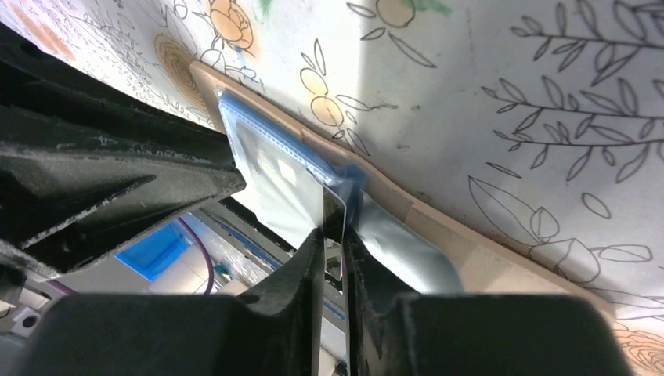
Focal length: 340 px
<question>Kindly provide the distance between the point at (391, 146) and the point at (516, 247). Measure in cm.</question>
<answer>4.4 cm</answer>
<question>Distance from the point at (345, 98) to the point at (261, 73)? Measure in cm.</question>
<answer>3.4 cm</answer>
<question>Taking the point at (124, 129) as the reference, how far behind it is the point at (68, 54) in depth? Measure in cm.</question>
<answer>11.4 cm</answer>
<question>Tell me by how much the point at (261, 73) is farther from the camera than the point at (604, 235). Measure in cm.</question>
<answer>3.7 cm</answer>
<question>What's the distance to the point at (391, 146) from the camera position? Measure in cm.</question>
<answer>9.6 cm</answer>
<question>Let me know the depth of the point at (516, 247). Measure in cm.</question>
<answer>9.3 cm</answer>
